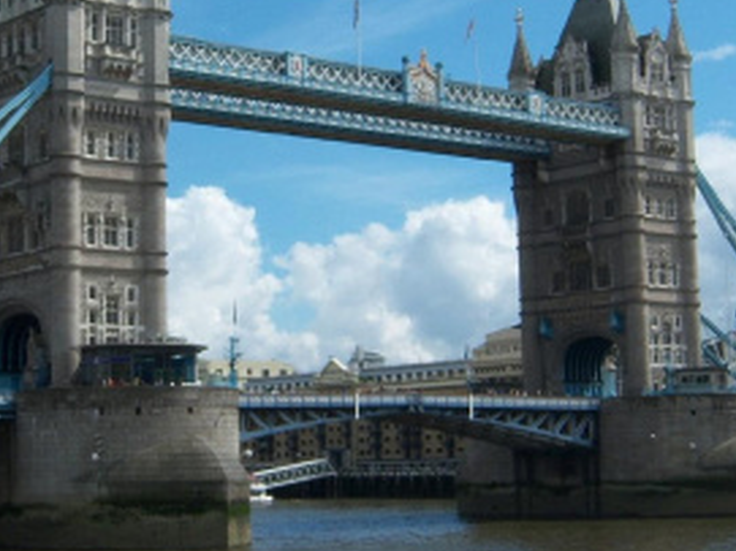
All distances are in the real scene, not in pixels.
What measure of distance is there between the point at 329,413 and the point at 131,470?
13348mm

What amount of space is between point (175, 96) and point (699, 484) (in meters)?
28.9

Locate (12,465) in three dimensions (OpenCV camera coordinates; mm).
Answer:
(-11856, 6330, 60093)

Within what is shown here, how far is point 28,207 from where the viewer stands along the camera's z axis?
66.0 m

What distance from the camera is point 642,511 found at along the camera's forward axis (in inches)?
3152

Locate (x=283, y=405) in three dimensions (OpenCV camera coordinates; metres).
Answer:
(-3.15, 4.85, 67.45)

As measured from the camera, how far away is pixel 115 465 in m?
58.6

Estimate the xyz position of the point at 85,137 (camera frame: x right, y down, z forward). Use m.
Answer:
(-10.12, -4.96, 64.24)

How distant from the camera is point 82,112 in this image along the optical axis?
2520 inches

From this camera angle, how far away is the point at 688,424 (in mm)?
80031

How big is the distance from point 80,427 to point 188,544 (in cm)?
519

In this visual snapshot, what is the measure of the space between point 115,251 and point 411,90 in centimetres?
1719

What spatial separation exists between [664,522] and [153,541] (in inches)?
1061

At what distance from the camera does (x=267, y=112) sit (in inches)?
2864

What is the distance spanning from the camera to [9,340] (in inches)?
2705

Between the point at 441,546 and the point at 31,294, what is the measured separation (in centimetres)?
1730

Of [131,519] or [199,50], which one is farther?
[199,50]

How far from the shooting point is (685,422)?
263 ft

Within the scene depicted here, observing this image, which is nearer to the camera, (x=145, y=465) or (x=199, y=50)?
(x=145, y=465)

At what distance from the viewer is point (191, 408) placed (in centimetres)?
5964

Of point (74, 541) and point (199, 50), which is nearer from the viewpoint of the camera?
point (74, 541)
